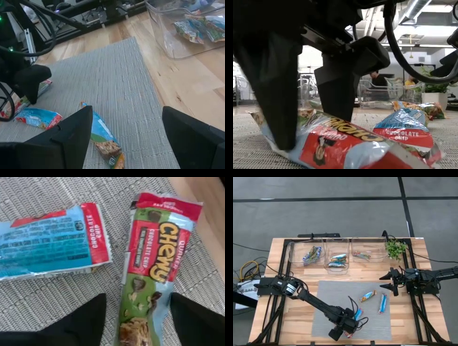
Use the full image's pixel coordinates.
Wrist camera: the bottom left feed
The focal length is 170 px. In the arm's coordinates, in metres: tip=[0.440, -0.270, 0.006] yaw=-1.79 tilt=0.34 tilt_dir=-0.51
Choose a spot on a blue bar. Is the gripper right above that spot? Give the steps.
Blue bar: pixel (25, 241)
Going straight down, the gripper lands at: (139, 301)
Error right in the picture: about -0.069 m
Error up in the picture: about 0.037 m
Picture right, in the arm's axes = (cos(yaw), sin(yaw)) = (cos(-1.79), sin(-1.79)) = (-0.217, -0.976)
Picture up, in the arm's axes = (-sin(yaw), cos(yaw)) = (0.976, -0.217)
Move = error right * picture right + error up * picture up = -0.069 * (-0.217, -0.976) + 0.037 * (0.976, -0.217) = (0.051, 0.059) m
Target = tip + move = (0.440, -0.270) + (0.051, 0.059) = (0.491, -0.211) m
Length of the move = sqrt(0.051^2 + 0.059^2) = 0.078 m
Lined up (within 0.02 m)? 0.078 >= 0.02, so no
